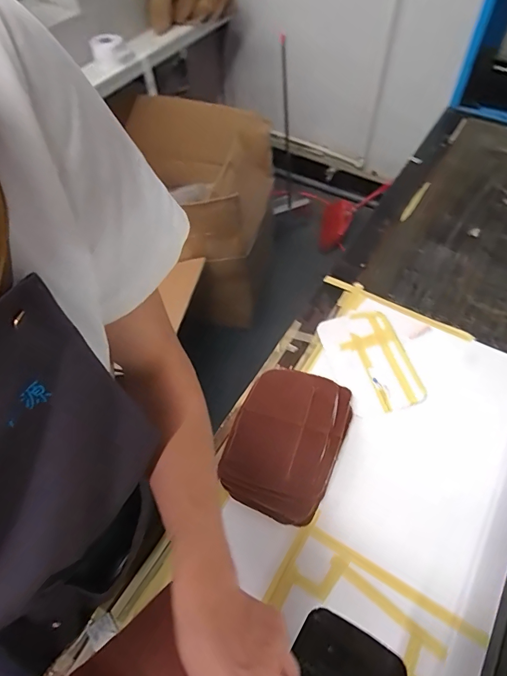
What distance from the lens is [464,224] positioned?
2.884 ft

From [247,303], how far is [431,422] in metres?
0.95

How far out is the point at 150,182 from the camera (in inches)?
13.17

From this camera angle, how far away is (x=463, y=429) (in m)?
0.61

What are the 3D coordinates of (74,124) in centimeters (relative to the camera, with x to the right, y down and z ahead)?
(-9.8, -11.5, 24.6)

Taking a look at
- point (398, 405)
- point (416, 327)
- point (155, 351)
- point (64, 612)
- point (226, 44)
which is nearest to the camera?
point (155, 351)

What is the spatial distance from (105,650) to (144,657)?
0.152 feet

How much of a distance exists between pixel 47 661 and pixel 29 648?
0.124 feet

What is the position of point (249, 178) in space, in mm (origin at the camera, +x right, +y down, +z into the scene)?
(-9, -521, 1451)

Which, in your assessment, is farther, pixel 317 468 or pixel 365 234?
pixel 365 234

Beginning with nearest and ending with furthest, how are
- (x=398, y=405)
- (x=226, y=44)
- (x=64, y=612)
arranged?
(x=64, y=612), (x=398, y=405), (x=226, y=44)

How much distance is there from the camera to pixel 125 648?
1.477 ft

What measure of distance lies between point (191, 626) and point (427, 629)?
319 millimetres

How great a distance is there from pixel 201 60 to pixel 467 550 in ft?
7.17

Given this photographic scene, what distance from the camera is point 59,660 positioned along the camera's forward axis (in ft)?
1.48

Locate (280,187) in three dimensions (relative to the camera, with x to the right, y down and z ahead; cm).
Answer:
(13.9, -70.9, 208.0)

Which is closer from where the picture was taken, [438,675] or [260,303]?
[438,675]

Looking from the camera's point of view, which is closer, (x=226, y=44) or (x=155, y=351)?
(x=155, y=351)

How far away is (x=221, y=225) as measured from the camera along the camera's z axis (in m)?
1.24

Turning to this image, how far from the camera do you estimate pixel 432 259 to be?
2.708 ft

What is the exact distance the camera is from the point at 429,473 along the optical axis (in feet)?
1.90

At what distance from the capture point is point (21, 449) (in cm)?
27.8

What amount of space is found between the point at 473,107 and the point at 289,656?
51.40 inches
